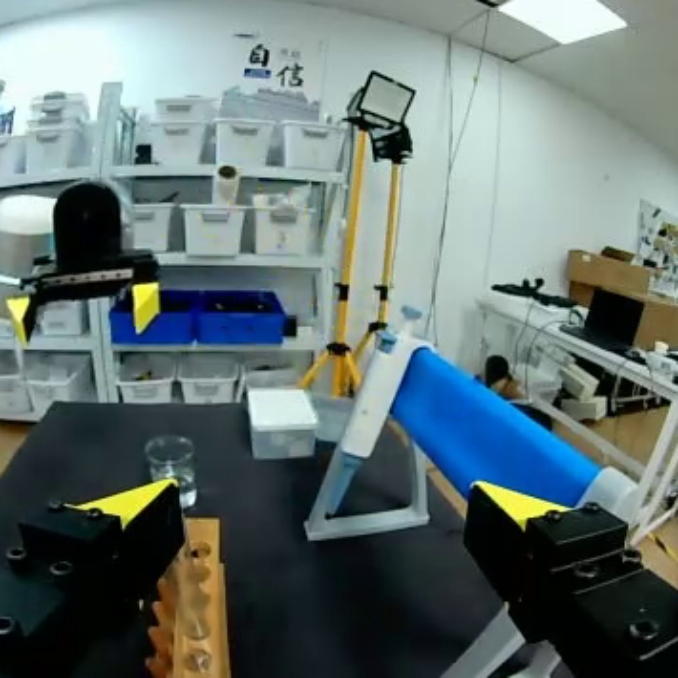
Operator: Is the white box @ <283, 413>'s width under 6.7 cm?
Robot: No
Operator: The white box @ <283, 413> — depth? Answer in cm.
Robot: It's 65.0 cm away.
